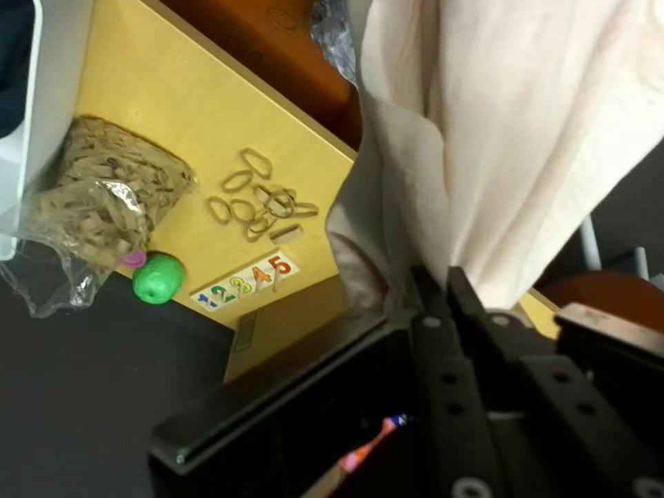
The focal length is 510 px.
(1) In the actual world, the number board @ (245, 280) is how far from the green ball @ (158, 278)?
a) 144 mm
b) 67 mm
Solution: a)
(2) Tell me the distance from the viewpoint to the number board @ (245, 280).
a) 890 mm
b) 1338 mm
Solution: a)
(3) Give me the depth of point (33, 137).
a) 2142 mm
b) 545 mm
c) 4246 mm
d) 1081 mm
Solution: b)
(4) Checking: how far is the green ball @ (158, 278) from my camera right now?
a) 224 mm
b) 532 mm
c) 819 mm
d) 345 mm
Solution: c)
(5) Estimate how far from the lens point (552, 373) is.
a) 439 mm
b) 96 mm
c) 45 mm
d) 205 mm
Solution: b)
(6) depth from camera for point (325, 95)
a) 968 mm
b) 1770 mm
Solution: a)
